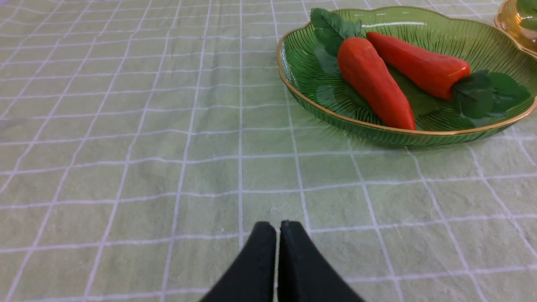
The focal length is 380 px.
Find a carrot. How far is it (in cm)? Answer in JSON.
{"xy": [364, 71], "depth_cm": 37.0}
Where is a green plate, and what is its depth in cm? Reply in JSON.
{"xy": [465, 39], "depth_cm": 42.4}
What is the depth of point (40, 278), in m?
0.24
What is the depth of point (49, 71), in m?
0.44
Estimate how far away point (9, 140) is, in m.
0.35
